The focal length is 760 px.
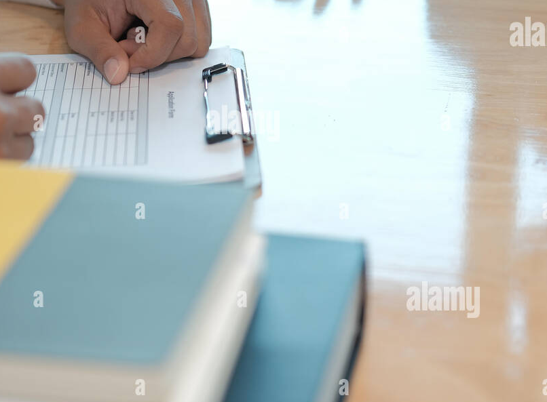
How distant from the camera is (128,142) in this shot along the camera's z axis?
560 millimetres

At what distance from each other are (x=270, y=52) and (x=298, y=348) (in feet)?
1.36

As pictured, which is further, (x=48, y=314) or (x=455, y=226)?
(x=455, y=226)

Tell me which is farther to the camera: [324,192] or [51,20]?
[51,20]

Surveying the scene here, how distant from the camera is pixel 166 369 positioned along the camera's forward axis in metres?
0.29

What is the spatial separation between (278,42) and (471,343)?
0.41m

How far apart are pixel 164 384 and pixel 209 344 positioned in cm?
4

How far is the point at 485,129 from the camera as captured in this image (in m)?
0.62

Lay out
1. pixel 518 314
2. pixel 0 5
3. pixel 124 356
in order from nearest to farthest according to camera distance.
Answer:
pixel 124 356 < pixel 518 314 < pixel 0 5

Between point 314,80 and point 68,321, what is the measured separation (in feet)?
1.42

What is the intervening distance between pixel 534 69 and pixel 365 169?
0.25 m

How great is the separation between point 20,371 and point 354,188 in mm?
310

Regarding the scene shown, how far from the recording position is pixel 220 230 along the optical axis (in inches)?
13.8

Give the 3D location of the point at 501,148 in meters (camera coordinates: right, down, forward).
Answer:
(0.18, -0.04, 0.60)

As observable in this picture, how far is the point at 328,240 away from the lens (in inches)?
17.8

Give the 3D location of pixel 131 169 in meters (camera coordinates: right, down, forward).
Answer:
(-0.10, -0.02, 0.52)

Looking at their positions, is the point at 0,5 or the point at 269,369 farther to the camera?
the point at 0,5

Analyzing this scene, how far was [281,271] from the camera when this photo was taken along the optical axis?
17.0 inches

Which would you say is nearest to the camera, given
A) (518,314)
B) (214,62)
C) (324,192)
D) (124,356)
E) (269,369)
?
(124,356)

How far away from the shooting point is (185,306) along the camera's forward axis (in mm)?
310

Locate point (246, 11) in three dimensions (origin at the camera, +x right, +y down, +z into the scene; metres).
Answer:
(-0.03, -0.21, 0.82)

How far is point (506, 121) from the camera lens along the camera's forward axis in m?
0.64

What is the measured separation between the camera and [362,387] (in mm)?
409
